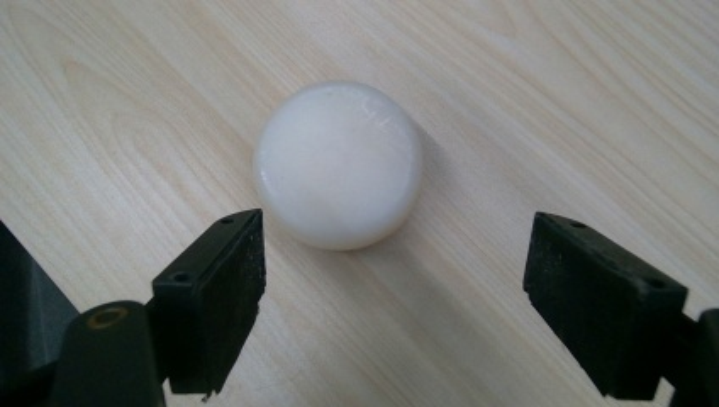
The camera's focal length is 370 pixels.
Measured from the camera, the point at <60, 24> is 181 mm away.
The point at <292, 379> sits 158 mm from the camera.
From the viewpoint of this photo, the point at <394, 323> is 161 mm away.
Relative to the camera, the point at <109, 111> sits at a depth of 175 mm.
